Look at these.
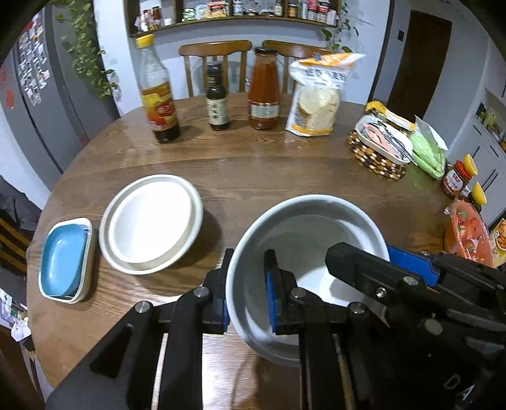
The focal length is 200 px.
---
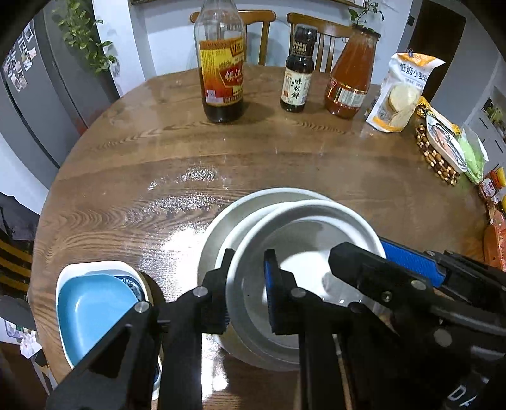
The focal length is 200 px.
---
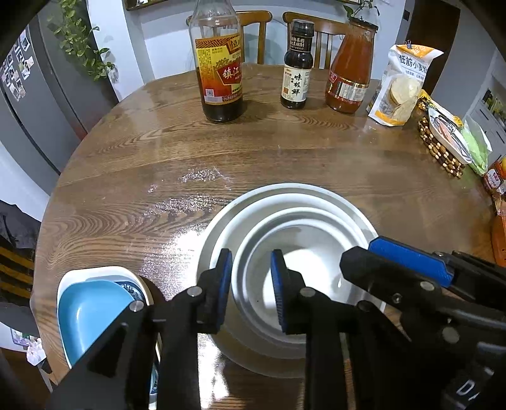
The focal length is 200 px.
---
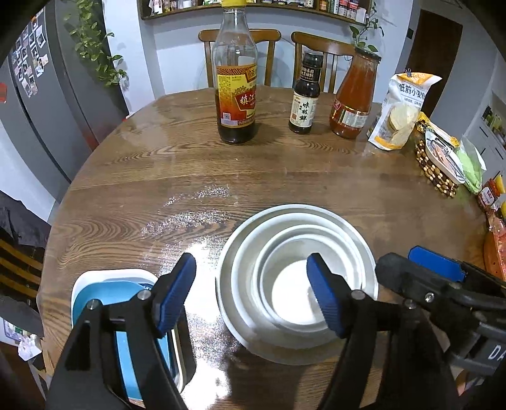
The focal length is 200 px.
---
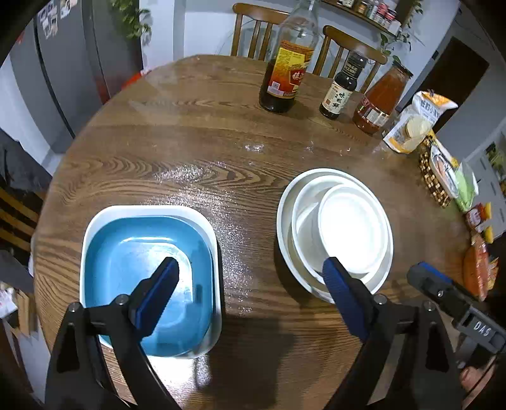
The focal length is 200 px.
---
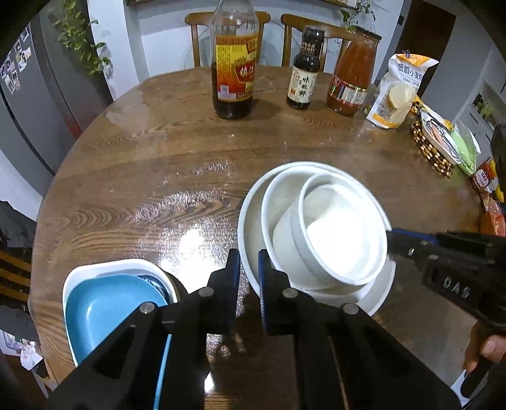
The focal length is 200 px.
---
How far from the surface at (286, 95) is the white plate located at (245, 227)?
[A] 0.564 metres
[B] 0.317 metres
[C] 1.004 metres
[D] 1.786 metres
[B] 0.317 metres
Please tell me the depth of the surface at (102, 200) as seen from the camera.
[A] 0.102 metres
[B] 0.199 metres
[B] 0.199 metres
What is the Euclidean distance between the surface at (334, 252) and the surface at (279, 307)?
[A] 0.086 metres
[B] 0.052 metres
[A] 0.086 metres
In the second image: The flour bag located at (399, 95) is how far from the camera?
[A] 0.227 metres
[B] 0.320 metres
[A] 0.227 metres
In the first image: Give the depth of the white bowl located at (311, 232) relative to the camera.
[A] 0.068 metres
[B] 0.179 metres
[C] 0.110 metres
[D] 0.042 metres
[C] 0.110 metres
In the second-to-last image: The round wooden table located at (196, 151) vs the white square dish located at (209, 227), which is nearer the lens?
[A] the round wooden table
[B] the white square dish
[B] the white square dish
